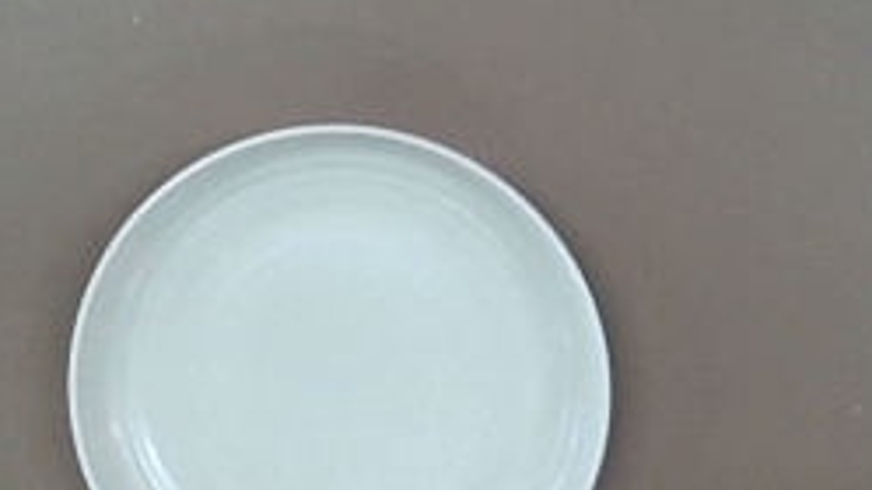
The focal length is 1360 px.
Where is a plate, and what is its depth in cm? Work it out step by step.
Position in the image: (337, 348)
Edges: (71, 390), (607, 390)
Apparent size = 607 - 71 = 536 px
True size ~ 19.8 cm
Depth = focal length * true size / apparent size = 1360 * 19.8 / 536 = 50.2 cm
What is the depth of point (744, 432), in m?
0.519
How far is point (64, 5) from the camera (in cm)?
50.0
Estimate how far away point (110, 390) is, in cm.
51.0
